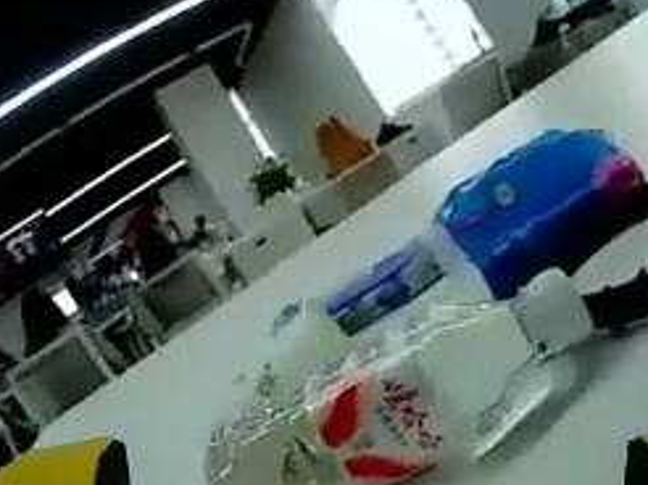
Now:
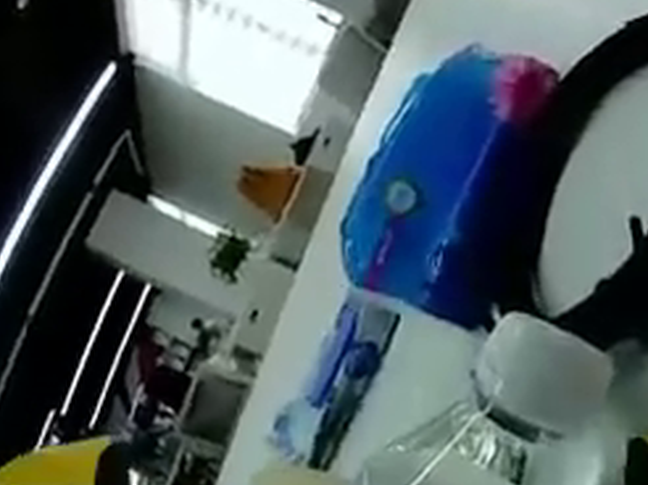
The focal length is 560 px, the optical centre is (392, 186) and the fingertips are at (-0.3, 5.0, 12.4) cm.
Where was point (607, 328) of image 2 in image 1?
[597, 315]
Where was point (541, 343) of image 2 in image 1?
[565, 289]
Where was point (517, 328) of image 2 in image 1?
[555, 276]
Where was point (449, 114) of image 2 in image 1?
[563, 164]
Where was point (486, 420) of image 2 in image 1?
[516, 314]
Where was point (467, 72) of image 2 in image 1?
[589, 145]
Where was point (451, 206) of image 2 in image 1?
[532, 218]
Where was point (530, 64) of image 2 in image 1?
[632, 164]
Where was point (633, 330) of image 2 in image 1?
[610, 324]
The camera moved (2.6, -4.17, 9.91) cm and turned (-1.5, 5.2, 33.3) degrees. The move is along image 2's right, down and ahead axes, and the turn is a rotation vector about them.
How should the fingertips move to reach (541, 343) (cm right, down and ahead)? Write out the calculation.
Same point in image 1: (565, 289)
Lens distortion: small
Without the rotation = (565, 289) rotated by (1.5, -5.2, -33.3) degrees = (536, 178)
Parallax in y = 178 - 343 = -165 px
Pixels from centre = 178 - 186 = -8 px
Depth = (focal length × move down - pixels from centre × move ahead) / parallax = (560 × (-4.17) - (-8) × 9.91) / (-165) = (-2335.2 - (-79.28)) / (-165) = -2255.92 / (-165) = 13.7 cm
Right of the camera ≈ 3.8 cm
Down from the camera ≈ 4.1 cm
Offset = (right, down, depth) - fingertips = (3.8, 4.1, 13.7) - (-0.3, 5.0, 12.4) = (4.1, -0.9, 1.3) cm
If I closed now, would that point be between the fingertips? maybe
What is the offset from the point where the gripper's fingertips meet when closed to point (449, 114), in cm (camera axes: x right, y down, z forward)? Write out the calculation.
Same point in image 1: (563, 164)
Lens distortion: too large to triangulate
Depth ≈ 27.5 cm
Right of the camera = (x - centre x) × depth / focal length = (449 - 392) × 27.5 / 560 = 2.8 cm
Down from the camera = (y - centre y) × depth / focal length = (114 - 186) × 27.5 / 560 = -3.5 cm
Offset = (right, down, depth) - fingertips = (2.8, -3.5, 27.5) - (-0.3, 5.0, 12.4) = (3.1, -8.5, 15.1) cm
If I closed now, would that point be between the fingertips? no
